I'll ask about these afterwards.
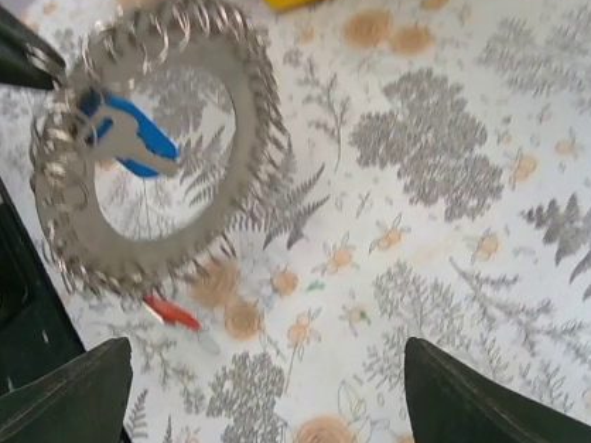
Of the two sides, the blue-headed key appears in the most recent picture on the left.
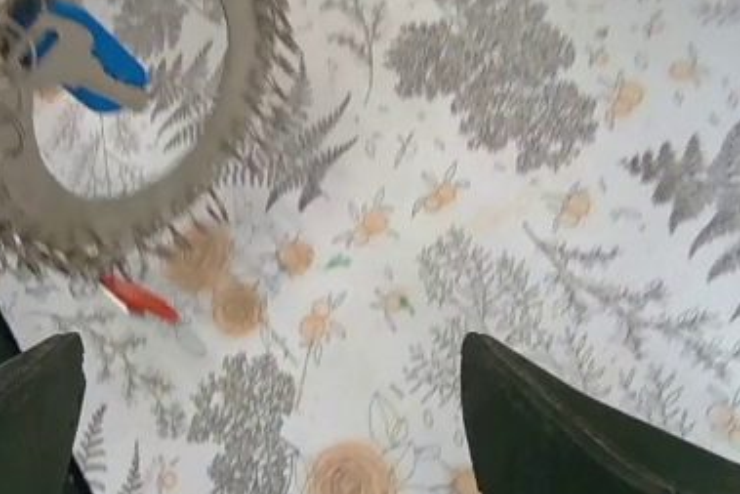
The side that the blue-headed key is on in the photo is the left.
